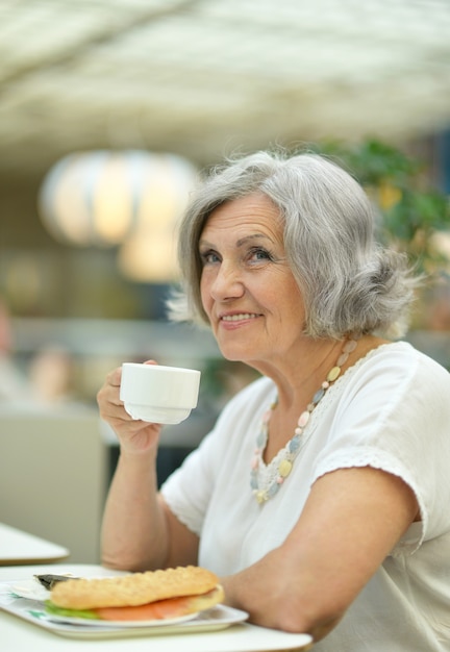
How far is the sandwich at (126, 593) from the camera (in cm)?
221.5
